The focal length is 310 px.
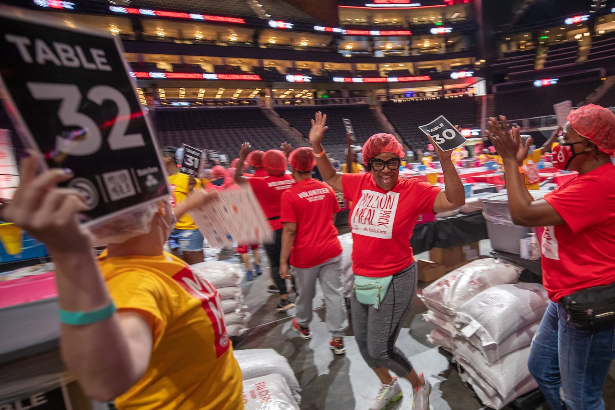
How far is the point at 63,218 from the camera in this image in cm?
45

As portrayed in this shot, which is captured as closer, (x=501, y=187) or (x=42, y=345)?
(x=42, y=345)

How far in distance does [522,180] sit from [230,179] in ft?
6.96

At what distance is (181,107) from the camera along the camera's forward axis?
75.3ft

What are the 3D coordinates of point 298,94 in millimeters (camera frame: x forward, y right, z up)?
(30094, -902, 10846)

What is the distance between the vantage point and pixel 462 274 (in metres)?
2.57

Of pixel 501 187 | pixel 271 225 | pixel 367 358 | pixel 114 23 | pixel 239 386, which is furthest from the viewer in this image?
pixel 114 23

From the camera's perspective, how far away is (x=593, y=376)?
1.40 metres

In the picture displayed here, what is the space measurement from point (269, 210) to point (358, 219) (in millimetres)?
1643

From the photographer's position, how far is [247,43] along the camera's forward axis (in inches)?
1076

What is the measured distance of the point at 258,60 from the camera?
1035 inches

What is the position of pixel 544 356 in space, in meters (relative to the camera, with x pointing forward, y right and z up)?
(1.62, 1.25, -0.80)

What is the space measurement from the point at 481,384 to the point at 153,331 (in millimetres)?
2198

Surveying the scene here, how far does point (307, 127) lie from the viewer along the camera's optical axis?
24.7 m

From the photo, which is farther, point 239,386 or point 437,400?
point 437,400

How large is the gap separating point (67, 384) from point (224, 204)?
71 centimetres

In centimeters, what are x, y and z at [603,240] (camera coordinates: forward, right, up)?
(137, 132, -16)

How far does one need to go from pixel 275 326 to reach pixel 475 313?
197 cm

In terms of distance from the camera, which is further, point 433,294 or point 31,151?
point 433,294

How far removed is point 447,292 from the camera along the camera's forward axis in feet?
7.98

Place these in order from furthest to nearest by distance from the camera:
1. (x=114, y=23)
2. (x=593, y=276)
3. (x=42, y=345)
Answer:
(x=114, y=23) > (x=593, y=276) > (x=42, y=345)

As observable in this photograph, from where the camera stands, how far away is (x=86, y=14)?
772 inches

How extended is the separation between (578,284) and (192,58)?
27.4 meters
